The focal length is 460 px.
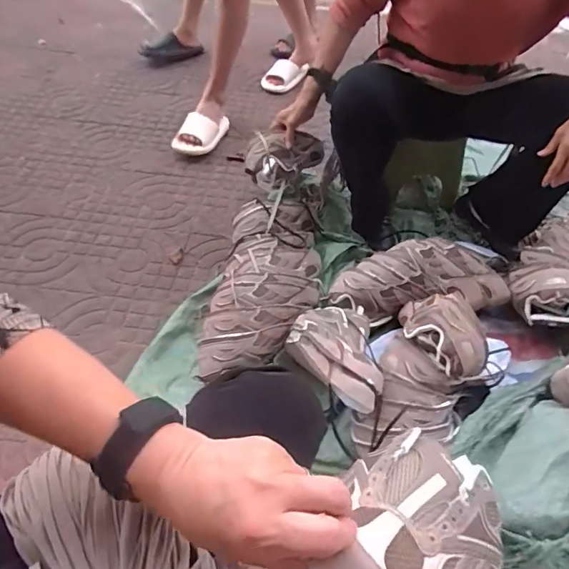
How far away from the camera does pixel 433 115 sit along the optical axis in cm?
121.4

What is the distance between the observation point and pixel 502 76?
3.671 ft

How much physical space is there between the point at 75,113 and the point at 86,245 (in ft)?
2.462

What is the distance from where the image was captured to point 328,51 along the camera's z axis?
1257 millimetres

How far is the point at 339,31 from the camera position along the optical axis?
46.51 inches

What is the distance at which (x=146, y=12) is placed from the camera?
93.35 inches

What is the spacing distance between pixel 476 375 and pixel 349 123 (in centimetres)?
62.3

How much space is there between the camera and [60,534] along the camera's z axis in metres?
0.366

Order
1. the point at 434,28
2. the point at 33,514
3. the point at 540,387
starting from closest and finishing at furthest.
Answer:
1. the point at 33,514
2. the point at 540,387
3. the point at 434,28

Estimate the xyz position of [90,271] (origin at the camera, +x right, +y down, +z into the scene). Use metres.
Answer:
(-0.501, -0.032, 1.178)

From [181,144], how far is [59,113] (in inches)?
22.47

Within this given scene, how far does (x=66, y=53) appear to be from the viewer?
6.706 ft

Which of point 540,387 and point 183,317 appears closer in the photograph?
point 540,387

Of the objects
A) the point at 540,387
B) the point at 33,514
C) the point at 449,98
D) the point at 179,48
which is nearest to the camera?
the point at 33,514

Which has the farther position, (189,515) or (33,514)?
(33,514)

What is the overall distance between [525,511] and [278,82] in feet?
5.520

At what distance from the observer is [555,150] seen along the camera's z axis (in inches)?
37.83

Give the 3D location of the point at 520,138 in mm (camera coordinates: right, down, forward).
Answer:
(658, -408, 1275)

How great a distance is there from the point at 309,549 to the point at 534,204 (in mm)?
1167

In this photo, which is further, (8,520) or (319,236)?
(319,236)

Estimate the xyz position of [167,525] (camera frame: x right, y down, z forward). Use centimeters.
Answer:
(-9.1, 18.8, 35.5)

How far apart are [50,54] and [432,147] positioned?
5.770 feet

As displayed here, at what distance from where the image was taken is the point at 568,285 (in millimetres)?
997
